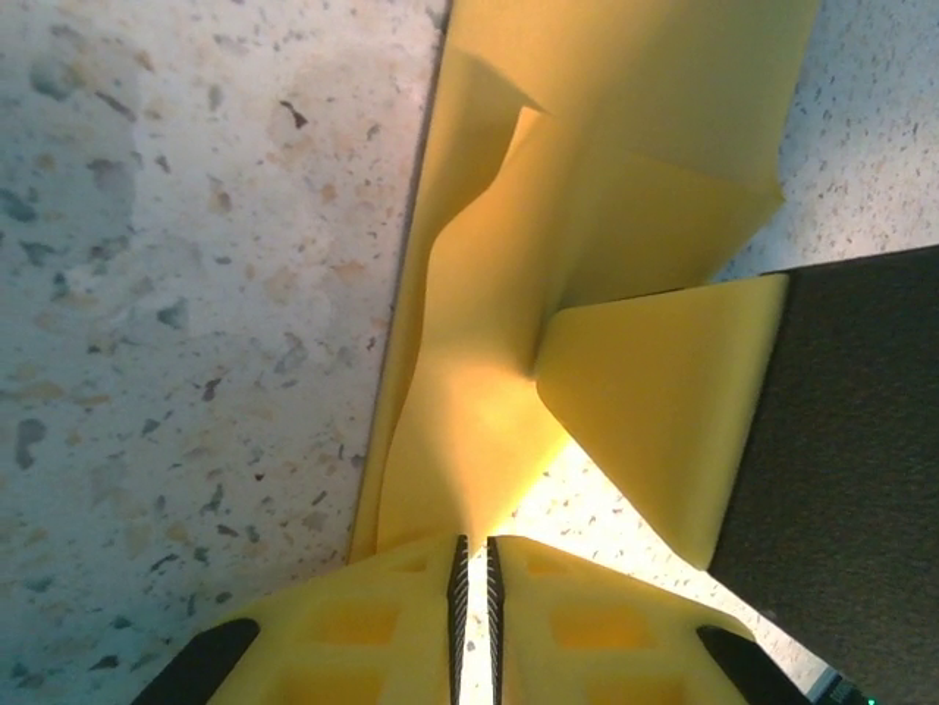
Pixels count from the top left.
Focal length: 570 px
sideways + vertical offset from gripper axis to the flat black block at column 851, row 441 1.5 inches right and 1.5 inches up.
